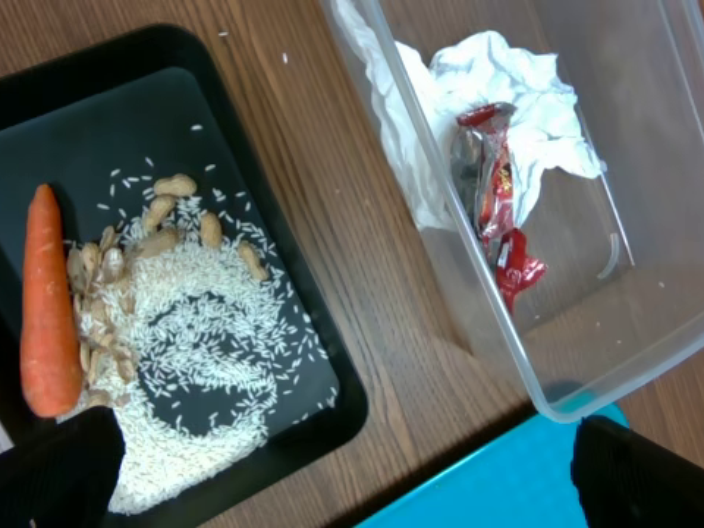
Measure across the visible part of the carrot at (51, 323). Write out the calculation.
True size ≈ 13.1 cm
Endpoints: (51, 192), (51, 417)
Size in pixels = 417 − 192 = 225 px
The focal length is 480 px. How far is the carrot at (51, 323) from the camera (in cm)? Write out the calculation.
Depth = focal length × true size ÷ size in pixels = 480 × 13.1 ÷ 225 = 27.9 cm
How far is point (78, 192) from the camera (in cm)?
29.1
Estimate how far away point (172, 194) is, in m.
0.30
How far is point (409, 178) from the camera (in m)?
0.33
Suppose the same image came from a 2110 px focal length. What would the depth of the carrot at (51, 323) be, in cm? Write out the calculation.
Depth = focal length × true size ÷ size in pixels = 2110 × 13.1 ÷ 225 = 122.8 cm
